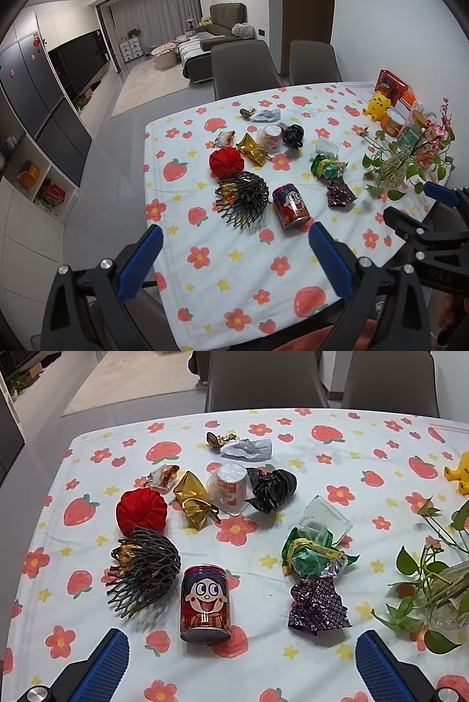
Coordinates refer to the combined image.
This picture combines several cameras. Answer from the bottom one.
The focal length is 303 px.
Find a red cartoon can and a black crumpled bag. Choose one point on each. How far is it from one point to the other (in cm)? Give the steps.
Red cartoon can: pixel (204, 603), depth ≈ 35.7 cm
Black crumpled bag: pixel (273, 489), depth ≈ 49.0 cm
Difference across the image ≈ 19.2 cm
Depth difference = 49.0 − 35.7 = 13.3 cm
Straight-line distance = √(difference across the image² + depth difference²) = √(19.2² + 13.3²) = 23.4 cm
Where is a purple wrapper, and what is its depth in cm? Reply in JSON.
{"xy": [316, 605], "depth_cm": 37.6}
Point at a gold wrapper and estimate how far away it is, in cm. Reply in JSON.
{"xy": [194, 499], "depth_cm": 47.9}
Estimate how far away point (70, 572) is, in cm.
45.4
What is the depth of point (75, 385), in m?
2.721
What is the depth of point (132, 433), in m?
0.678
